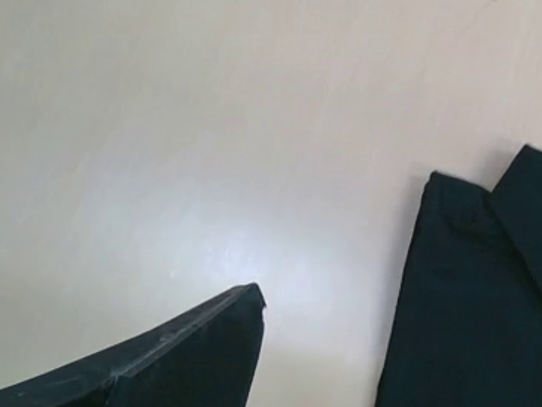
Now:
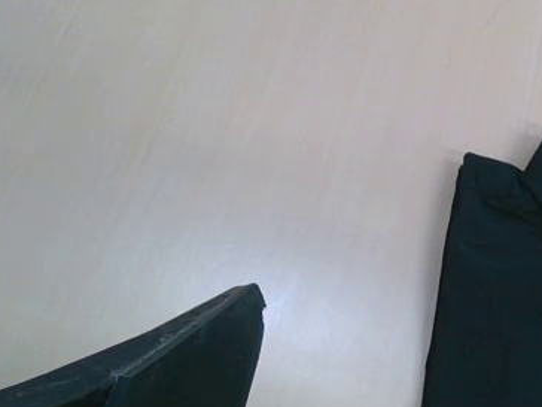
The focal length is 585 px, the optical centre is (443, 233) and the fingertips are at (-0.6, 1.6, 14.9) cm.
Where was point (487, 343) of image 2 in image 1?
[439, 372]
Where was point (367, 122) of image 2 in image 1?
[332, 131]
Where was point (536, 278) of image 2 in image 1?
[494, 305]
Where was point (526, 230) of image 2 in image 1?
[487, 255]
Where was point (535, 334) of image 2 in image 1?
[488, 364]
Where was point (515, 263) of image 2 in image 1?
[474, 289]
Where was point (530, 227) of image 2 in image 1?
[492, 252]
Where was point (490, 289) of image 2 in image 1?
[446, 317]
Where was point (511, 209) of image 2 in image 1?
[474, 232]
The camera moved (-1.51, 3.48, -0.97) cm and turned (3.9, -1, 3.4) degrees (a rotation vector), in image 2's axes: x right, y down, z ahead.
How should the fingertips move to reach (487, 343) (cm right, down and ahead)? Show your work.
In image 1: (439, 372)
Lens distortion: small
With the camera's turn undone = (439, 372) rotated by (-3.9, 1, -3.4) degrees = (459, 415)
Parallax in y = 415 − 343 = 72 px
Pixels from centre = 415 − 233 = 182 px
Depth = (focal length × move down − pixels from centre × move ahead) / parallax = (585 × 3.48 − 182 × (-0.97)) / 72 = (2035.8 − (-176.54)) / 72 = 2212.34 / 72 = 30.7 cm
Right of the camera = (x − centre x) × depth / focal length = (487 − 443) × 30.7 / 585 = 2.3 cm
Down from the camera = (y − centre y) × depth / focal length = (343 − 233) × 30.7 / 585 = 5.8 cm
From the fingertips = (right, down, depth) − fingertips = (2.3, 5.8, 30.7) − (-0.6, 1.6, 14.9) = (2.9, 4.2, 15.8) cm
Is that point where the fingertips would close? no
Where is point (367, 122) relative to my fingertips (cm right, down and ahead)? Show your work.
In image 1: (332, 131)
Lens distortion: small
With the camera's turn undone = (332, 131) rotated by (-3.9, 1, -3.4) degrees = (339, 178)
Parallax in y = 178 − 122 = 56 px
Pixels from centre = 178 − 233 = -55 px
Depth = (focal length × move down − pixels from centre × move ahead) / parallax = (585 × 3.48 − (-55) × (-0.97)) / 56 = (2035.8 − 53.35) / 56 = 1982.45 / 56 = 35.4 cm
Right of the camera = (x − centre x) × depth / focal length = (367 − 443) × 35.4 / 585 = -4.6 cm
Down from the camera = (y − centre y) × depth / focal length = (122 − 233) × 35.4 / 585 = -6.7 cm
From the fingertips = (right, down, depth) − fingertips = (-4.6, -6.7, 35.4) − (-0.6, 1.6, 14.9) = (-4.0, -8.3, 20.5) cm
Is that point where the fingertips would close? no
